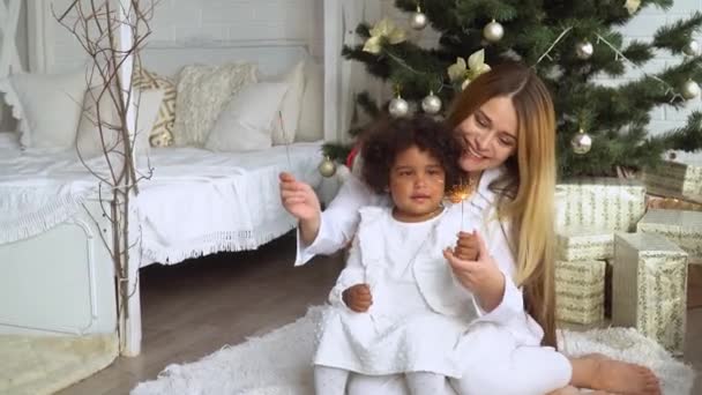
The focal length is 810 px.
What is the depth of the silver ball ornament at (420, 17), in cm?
222.3
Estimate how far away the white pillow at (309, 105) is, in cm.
294.9
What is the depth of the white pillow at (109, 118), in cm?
275.6
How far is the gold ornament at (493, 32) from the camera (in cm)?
205.7
